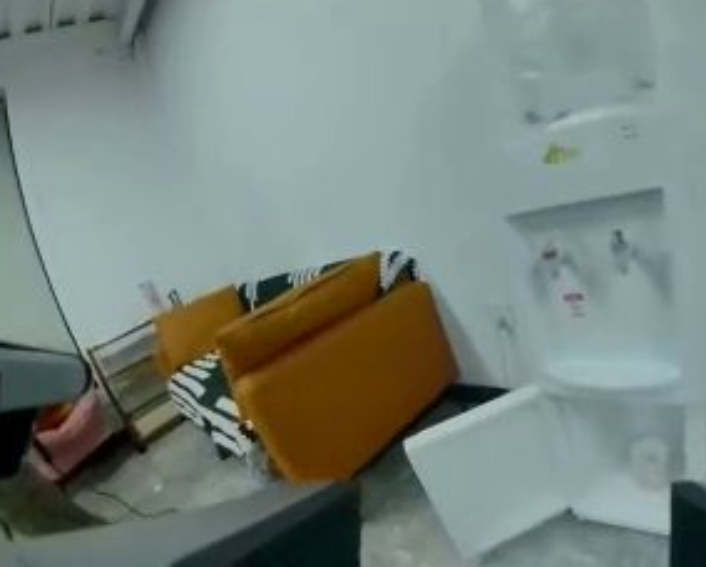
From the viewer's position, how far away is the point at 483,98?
0.876 meters

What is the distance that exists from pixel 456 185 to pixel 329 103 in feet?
1.984

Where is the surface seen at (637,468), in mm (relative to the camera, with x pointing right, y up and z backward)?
(585, -416, -596)

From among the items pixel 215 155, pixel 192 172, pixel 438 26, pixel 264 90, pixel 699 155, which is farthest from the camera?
pixel 192 172

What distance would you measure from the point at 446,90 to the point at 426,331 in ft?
2.500

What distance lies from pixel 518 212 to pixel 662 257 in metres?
0.226

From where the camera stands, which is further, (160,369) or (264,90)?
(160,369)

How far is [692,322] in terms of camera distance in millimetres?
369

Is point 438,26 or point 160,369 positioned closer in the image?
point 438,26

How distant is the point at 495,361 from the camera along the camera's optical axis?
1.180 metres

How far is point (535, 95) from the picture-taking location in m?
0.510

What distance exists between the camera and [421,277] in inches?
50.94

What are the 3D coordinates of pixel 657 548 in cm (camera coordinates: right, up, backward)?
(57.2, -56.4, -49.1)

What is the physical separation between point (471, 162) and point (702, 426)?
33.33 inches

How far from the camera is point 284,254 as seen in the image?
1969mm

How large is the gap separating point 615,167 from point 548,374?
37.7 cm

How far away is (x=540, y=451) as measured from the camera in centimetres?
66.5

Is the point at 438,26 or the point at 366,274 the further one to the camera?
the point at 366,274

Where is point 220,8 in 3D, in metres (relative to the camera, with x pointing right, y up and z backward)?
(-0.753, 1.334, -1.752)

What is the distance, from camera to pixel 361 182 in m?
1.349

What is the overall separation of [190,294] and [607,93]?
2.874 m

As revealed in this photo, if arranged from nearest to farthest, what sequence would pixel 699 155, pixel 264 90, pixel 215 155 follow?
pixel 699 155
pixel 264 90
pixel 215 155

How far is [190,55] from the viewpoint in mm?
2142
